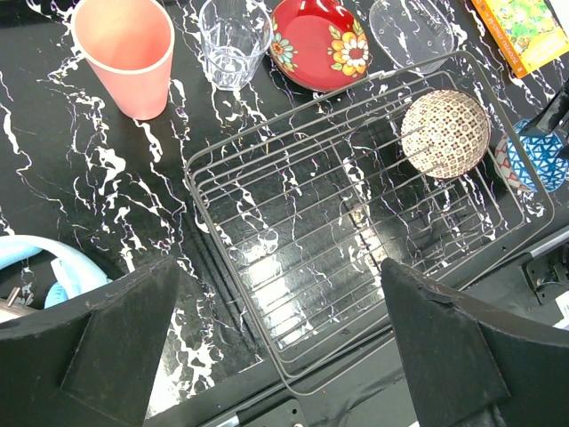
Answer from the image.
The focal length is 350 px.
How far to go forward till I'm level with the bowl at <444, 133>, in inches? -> The axial distance from the jaws to the bowl at <444, 133> is 11.5 inches.
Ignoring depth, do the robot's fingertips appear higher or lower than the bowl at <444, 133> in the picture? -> The robot's fingertips are lower in the picture.
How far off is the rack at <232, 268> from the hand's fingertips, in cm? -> From the end effector fingertips to the rack at <232, 268> it is 28.6 centimetres.
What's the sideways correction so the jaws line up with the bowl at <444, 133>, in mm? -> Compared with the fingertips, the bowl at <444, 133> sits off to the side by 206 millimetres to the right.
